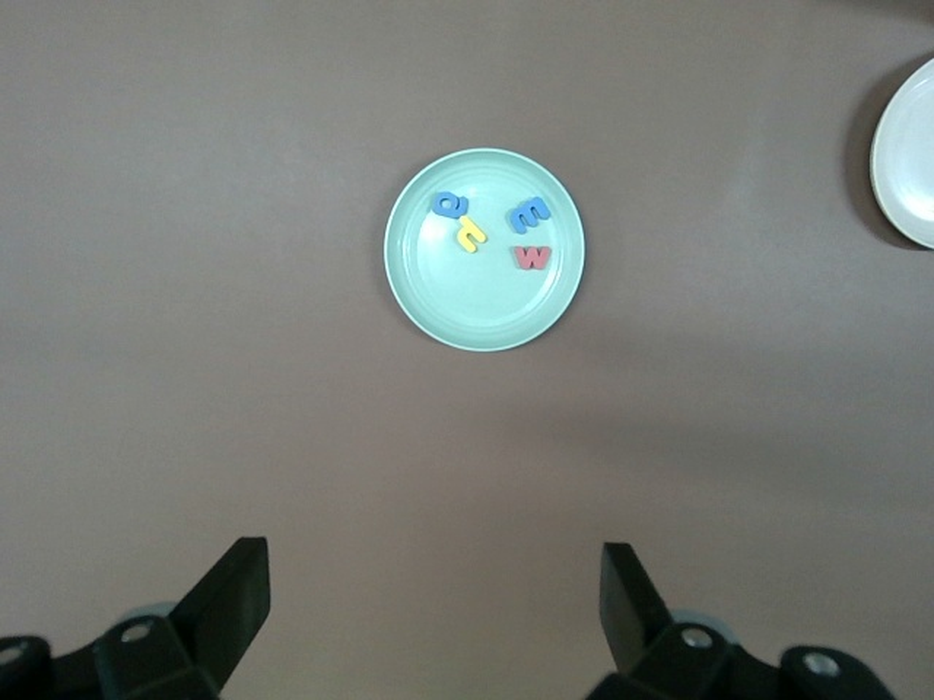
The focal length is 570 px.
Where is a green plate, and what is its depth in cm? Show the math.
Pixel: (488, 299)
Opposite edges: (484, 149), (484, 350)
Span in pixels = 350 - 149 = 201 px
Physical span: about 19.9 cm
Distance from the camera = focal length * physical span / span in pixels = 570 * 19.9 / 201 = 56.4 cm
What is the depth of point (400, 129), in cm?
56.7
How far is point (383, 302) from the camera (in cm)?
59.5
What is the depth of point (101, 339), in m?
0.59
